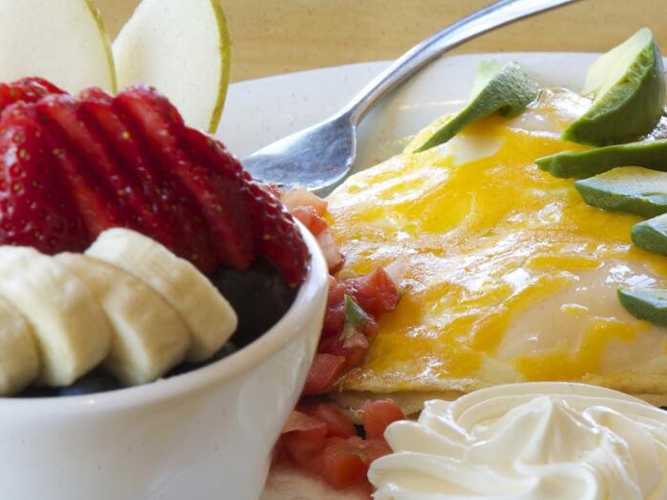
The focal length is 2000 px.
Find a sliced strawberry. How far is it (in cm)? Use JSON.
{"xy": [192, 175], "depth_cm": 39.4}
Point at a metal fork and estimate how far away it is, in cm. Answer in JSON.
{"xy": [336, 134], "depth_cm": 60.6}
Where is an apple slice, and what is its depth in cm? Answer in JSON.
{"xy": [180, 43], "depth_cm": 56.1}
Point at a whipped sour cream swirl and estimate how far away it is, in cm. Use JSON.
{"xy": [537, 478], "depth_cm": 41.2}
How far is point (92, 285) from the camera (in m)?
0.369
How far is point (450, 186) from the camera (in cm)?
52.6
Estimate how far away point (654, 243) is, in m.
0.479
